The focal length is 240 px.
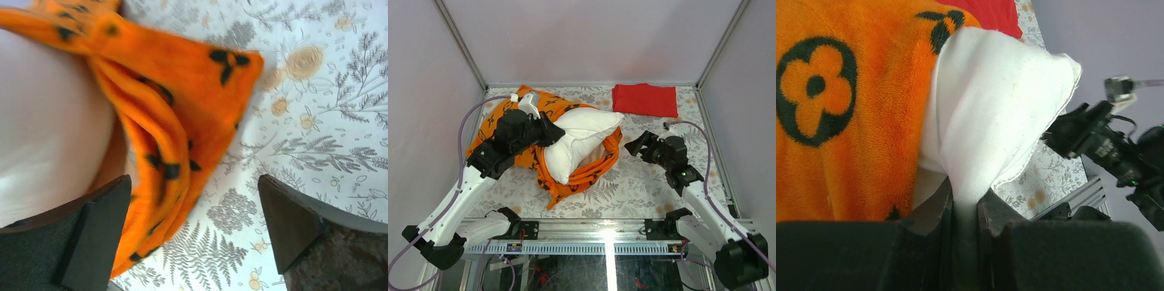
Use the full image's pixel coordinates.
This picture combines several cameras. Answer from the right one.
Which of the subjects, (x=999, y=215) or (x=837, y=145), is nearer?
(x=999, y=215)

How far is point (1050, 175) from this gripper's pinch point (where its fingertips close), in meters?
0.580

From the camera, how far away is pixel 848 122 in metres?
0.148

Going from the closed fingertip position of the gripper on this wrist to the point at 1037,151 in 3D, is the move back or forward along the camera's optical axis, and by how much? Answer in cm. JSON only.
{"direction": "forward", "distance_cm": 51.4}

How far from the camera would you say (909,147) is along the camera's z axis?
14.1 cm

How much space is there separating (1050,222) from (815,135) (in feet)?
0.522

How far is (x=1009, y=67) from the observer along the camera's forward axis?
0.473 feet

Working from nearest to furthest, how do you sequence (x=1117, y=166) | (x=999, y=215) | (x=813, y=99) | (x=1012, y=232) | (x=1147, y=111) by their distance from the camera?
1. (x=1012, y=232)
2. (x=999, y=215)
3. (x=813, y=99)
4. (x=1117, y=166)
5. (x=1147, y=111)

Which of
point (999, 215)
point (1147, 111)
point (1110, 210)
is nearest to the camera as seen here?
point (999, 215)

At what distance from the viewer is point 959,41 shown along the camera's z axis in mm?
157

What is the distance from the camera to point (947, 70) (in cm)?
15.2

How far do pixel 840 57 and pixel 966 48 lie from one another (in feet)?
0.270

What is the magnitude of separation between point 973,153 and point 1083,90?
2.512 feet

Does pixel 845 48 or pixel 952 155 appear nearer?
pixel 952 155

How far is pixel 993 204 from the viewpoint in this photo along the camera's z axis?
0.096 metres

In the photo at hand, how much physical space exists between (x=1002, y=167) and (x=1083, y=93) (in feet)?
2.492

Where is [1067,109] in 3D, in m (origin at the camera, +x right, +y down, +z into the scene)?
(0.326, -0.119, 0.792)

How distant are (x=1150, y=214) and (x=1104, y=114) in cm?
16.6

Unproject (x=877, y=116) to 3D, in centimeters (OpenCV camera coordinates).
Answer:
(-5.5, -1.7, 14.5)

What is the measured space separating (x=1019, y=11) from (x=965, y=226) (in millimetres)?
798

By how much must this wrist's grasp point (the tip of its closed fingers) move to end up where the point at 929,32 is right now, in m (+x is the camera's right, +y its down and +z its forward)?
(-0.021, -0.089, 0.001)

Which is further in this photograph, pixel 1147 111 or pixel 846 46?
pixel 1147 111

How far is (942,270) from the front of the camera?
0.069 m

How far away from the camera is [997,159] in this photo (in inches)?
4.96

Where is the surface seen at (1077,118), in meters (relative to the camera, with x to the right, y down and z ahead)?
(0.154, -0.038, 0.338)

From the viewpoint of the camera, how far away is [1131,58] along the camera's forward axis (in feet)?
2.144

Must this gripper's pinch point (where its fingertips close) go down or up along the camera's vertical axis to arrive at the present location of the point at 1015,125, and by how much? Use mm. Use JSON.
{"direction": "up", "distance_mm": 30}
